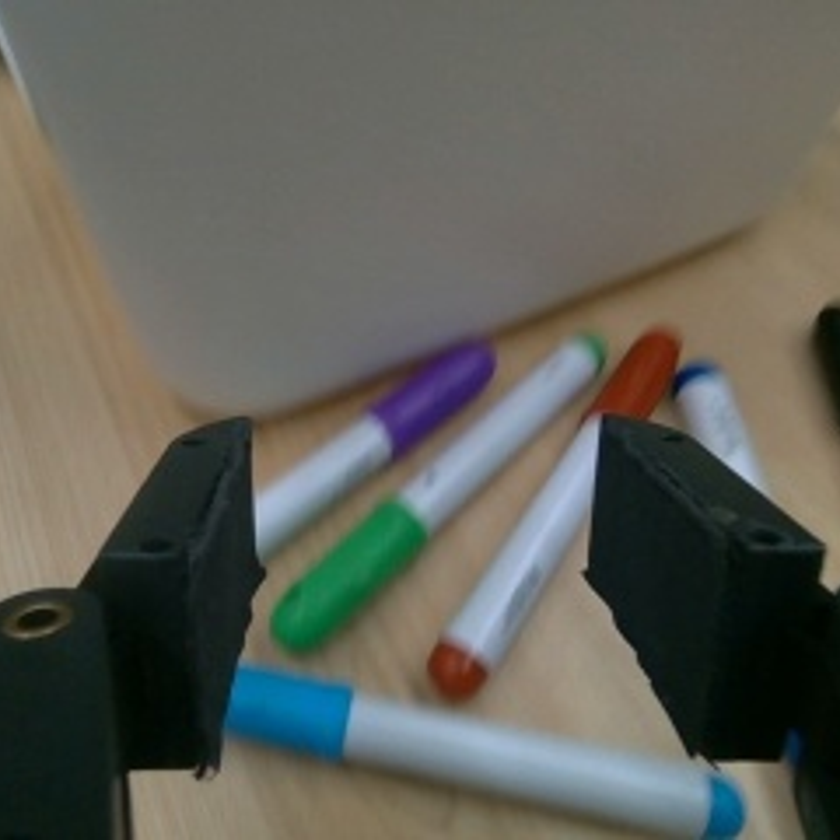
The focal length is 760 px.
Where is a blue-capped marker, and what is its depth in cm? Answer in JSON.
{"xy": [463, 747], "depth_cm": 17.0}
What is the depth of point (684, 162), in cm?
21.7
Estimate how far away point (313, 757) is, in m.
0.181
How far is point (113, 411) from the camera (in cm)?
23.5
